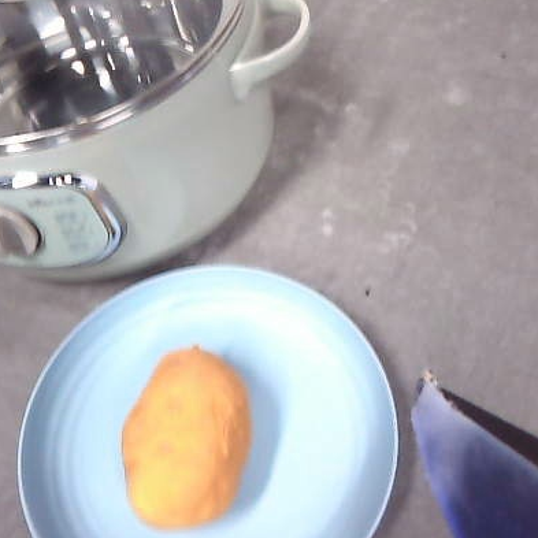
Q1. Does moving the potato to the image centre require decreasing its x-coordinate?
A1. no

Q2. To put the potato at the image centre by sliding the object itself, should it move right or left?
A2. right

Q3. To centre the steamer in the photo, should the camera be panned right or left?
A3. left

